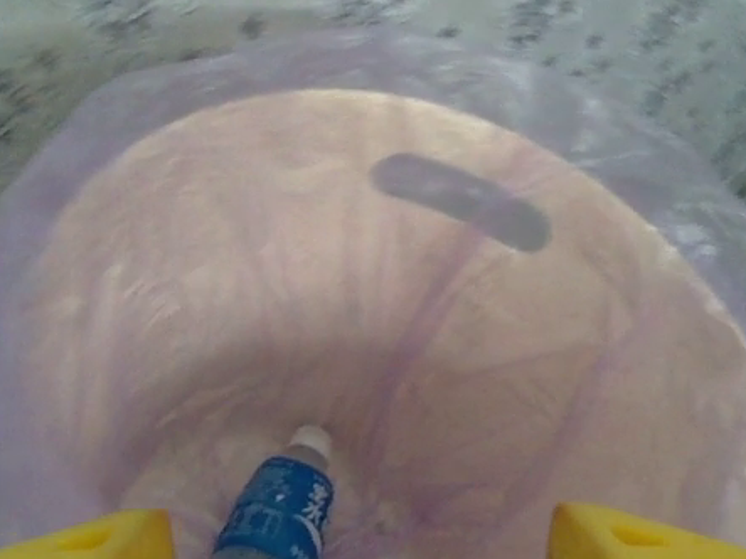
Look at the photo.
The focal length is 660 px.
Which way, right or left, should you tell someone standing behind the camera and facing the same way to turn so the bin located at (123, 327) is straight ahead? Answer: Left
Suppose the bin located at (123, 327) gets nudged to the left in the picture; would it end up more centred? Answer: No
